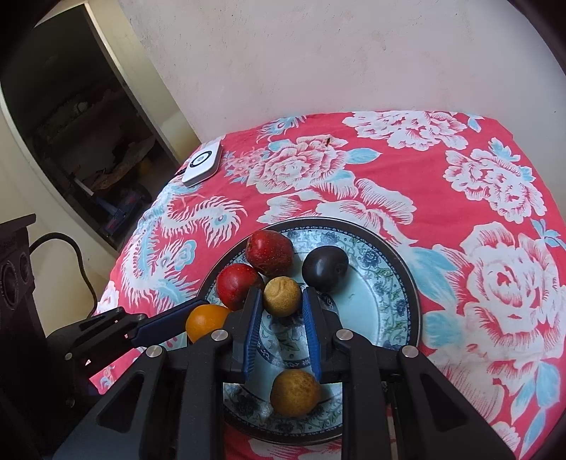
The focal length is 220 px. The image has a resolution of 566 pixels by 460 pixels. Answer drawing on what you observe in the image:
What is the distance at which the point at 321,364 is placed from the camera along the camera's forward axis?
67 mm

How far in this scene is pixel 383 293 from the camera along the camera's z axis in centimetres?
11.5

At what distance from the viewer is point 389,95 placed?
23.5 centimetres

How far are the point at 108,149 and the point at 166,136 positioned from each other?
2.194 meters

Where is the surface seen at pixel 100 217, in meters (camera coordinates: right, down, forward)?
(-1.777, -0.200, 1.555)

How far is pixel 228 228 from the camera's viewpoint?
0.678 feet

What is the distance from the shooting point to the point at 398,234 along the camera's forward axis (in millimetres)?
141

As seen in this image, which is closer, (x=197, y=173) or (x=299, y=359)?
(x=299, y=359)

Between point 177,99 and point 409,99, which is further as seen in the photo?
point 177,99

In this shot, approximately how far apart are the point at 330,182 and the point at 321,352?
0.160m

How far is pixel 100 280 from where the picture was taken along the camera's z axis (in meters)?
0.828

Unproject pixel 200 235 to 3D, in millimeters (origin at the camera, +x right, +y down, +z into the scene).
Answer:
(-87, -3, 217)

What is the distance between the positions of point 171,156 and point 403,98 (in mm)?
1466

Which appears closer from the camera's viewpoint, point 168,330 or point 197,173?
point 168,330

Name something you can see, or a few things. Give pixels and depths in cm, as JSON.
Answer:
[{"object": "small tan fruit", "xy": [281, 295], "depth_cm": 11.5}, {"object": "dark plum", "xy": [325, 269], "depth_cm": 11.9}]

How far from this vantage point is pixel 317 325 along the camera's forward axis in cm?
8.5

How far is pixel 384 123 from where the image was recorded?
235 millimetres

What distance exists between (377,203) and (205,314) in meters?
0.151
